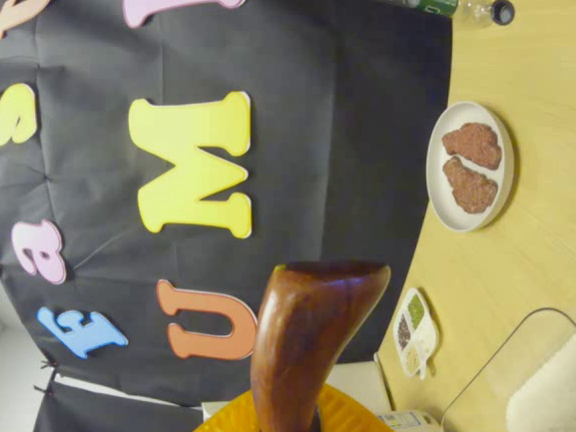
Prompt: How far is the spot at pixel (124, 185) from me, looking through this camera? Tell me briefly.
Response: The z-distance from the camera to the spot at pixel (124, 185) is 68.5 cm.

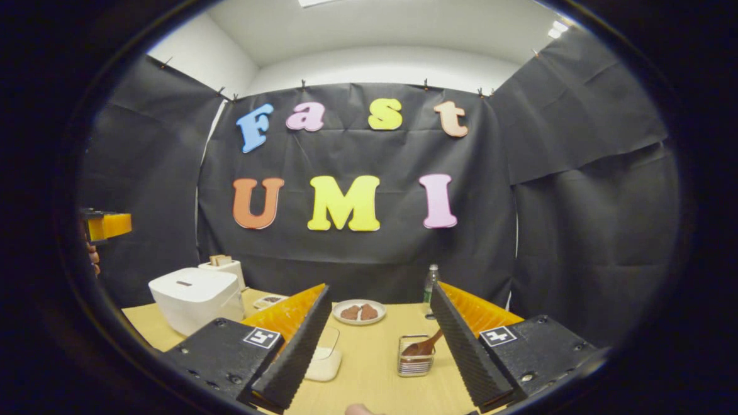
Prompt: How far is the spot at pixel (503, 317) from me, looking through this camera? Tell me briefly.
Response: The z-distance from the camera to the spot at pixel (503, 317) is 7.8 cm.

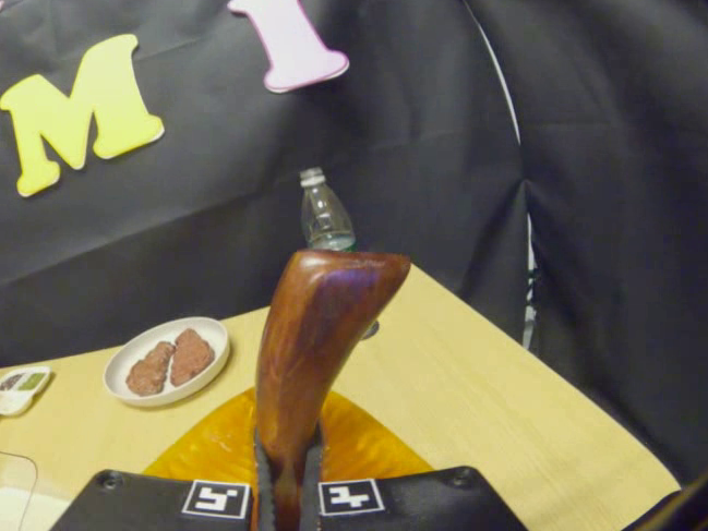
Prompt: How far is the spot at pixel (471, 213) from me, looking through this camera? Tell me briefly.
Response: The z-distance from the camera to the spot at pixel (471, 213) is 76.3 cm.

